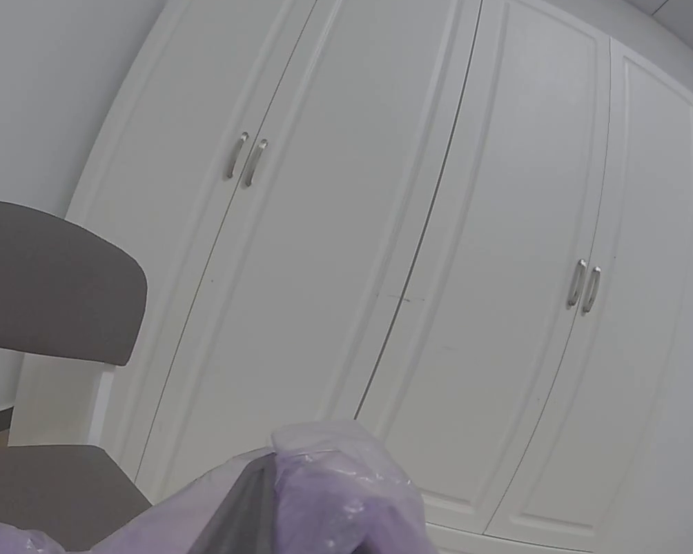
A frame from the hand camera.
As far as I can tell, pixel x=344, y=386 is 27.9 inches from the camera.
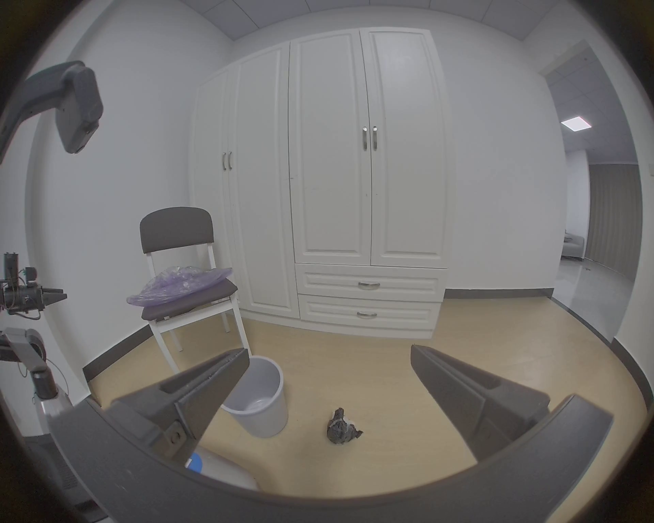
As far as I can tell, pixel x=247, y=175 is 34.0 inches from the camera.
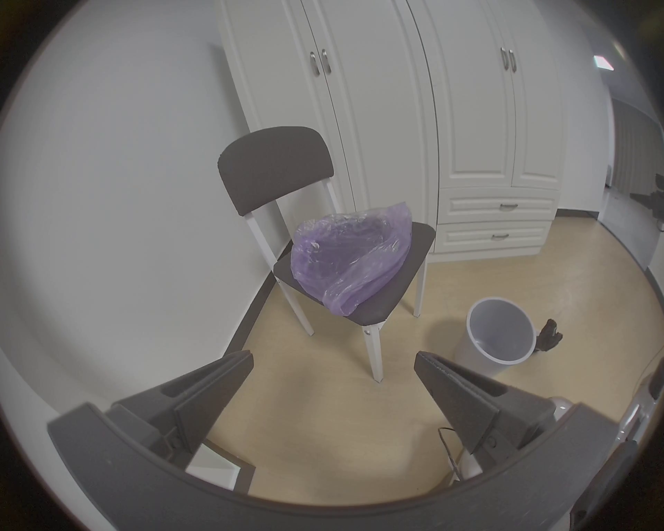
As far as I can tell, pixel x=422, y=250 is 16.6 inches from the camera.
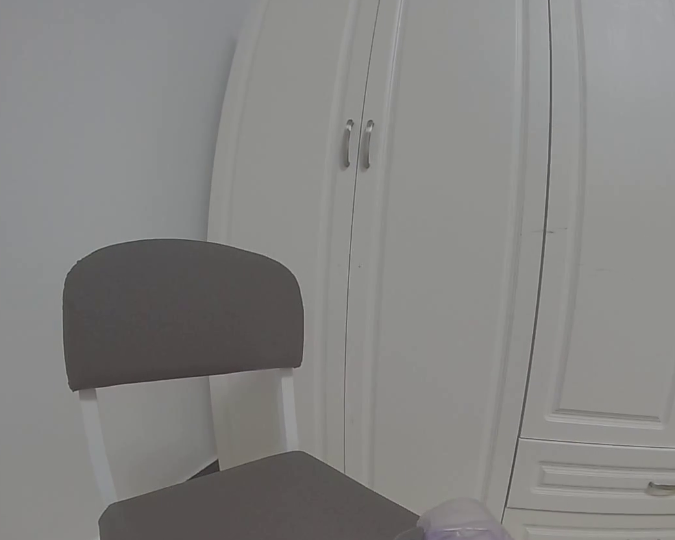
As far as I can tell, pixel x=436, y=110 is 27.3 inches from the camera.
